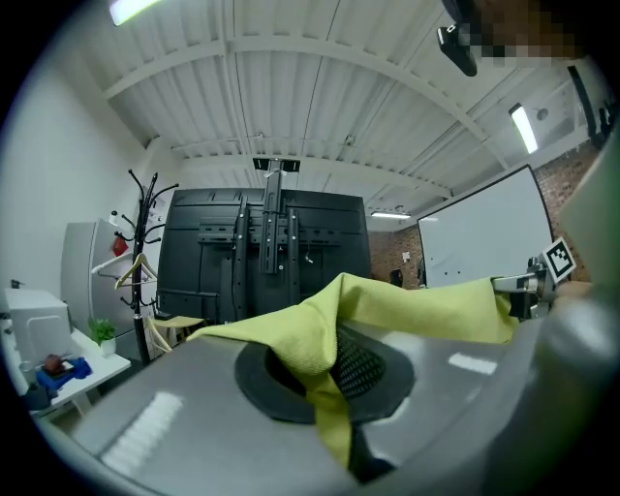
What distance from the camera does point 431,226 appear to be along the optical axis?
1.250m

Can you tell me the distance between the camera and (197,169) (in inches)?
68.73

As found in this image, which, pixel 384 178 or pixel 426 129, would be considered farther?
pixel 384 178

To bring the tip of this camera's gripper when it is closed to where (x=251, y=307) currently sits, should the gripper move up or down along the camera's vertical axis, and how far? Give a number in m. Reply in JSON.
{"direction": "down", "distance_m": 0.214}

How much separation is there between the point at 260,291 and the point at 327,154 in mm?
2153

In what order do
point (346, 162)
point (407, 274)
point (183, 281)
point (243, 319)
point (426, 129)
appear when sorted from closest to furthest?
point (243, 319), point (183, 281), point (426, 129), point (346, 162), point (407, 274)

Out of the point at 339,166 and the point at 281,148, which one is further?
the point at 339,166

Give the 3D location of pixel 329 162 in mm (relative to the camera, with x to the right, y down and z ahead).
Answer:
(263, -1325, 2099)

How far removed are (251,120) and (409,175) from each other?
2796 mm

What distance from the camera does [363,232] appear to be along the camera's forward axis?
81.6 centimetres

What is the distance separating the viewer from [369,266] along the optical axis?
775 millimetres

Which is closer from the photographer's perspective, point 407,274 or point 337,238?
point 337,238

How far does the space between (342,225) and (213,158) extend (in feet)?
7.500

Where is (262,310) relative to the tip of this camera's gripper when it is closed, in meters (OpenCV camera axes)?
(-0.231, 0.227, 0.483)

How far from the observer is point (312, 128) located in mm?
1520

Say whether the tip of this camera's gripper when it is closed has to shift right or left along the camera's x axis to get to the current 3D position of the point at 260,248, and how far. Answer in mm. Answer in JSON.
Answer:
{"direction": "left", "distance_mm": 232}

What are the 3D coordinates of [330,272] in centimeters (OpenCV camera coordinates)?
(8.9, 13.1, 72.3)

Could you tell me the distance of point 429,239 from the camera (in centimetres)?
127.9

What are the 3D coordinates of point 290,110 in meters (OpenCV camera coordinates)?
(-0.253, -1.507, 1.267)

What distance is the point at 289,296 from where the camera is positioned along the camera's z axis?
0.549 metres

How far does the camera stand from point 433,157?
1.814 meters

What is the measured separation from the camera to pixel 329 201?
0.831m

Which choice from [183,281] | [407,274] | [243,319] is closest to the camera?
[243,319]

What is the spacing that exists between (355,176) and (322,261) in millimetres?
2143

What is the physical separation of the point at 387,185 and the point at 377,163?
0.781 m

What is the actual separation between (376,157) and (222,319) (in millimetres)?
2656

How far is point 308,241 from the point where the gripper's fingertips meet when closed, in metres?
0.544
